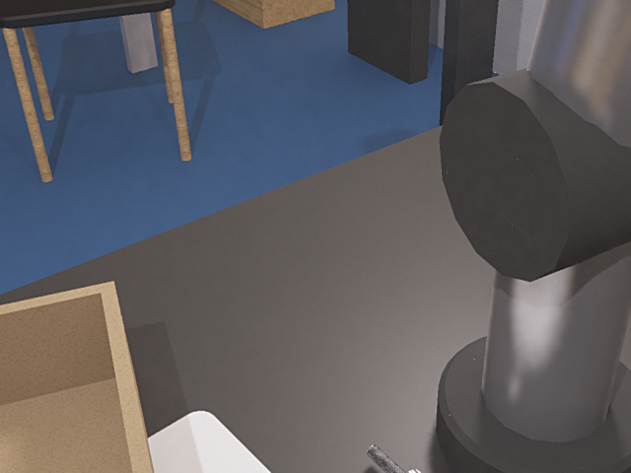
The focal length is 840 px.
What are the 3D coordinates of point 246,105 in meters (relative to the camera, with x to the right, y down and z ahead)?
(-0.213, -0.406, 2.609)

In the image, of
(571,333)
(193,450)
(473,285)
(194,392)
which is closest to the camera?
(571,333)

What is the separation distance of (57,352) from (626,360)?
0.373 m

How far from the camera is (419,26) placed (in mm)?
2593

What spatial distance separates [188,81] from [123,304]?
2236mm

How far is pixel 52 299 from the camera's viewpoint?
1.695ft

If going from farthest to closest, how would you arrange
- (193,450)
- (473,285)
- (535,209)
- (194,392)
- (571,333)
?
(473,285) > (194,392) > (193,450) > (571,333) > (535,209)

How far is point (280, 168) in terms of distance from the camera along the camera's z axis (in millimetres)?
2289

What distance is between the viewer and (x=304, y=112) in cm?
255.6

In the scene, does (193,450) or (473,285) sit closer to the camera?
(193,450)

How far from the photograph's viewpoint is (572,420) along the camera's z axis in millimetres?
452

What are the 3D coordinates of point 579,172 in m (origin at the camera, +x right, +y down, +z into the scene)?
(0.107, -0.026, 0.340)

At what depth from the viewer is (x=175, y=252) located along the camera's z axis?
680 millimetres

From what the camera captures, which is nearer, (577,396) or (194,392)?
(577,396)

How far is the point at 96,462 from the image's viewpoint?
0.502 m

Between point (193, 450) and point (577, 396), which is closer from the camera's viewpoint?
point (577, 396)

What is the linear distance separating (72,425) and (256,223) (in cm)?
24.7

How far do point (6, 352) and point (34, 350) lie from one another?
1.6 cm

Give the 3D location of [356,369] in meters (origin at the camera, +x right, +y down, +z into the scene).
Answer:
(0.027, 0.089, 0.563)

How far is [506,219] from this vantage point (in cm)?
38.3

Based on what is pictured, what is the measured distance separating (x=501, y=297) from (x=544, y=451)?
0.304 ft

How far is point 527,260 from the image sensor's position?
0.377m

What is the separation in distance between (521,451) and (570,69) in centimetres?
21.9
